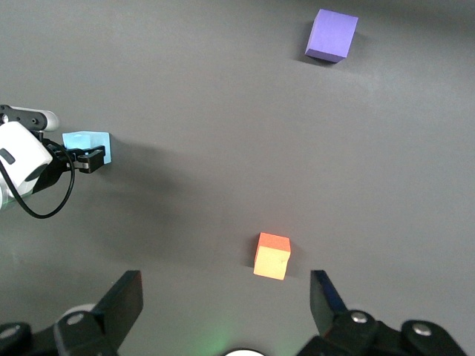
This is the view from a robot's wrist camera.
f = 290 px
To grasp the orange block near (272, 256), what opening width is needed?
A. 4.0 centimeters
B. 6.1 centimeters
B

How far are the blue block near (85, 144) and the orange block near (272, 256) from each other?
A. 40.7 centimeters
B. 21.3 centimeters
A

Pick the farther one: the blue block near (85, 144) or the purple block near (332, 35).
A. the blue block
B. the purple block
A

